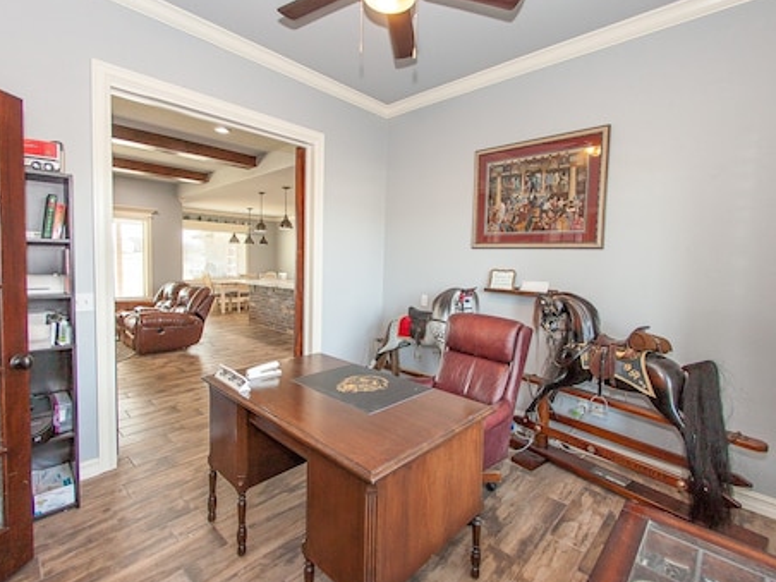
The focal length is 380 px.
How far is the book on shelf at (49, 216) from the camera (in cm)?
199.4
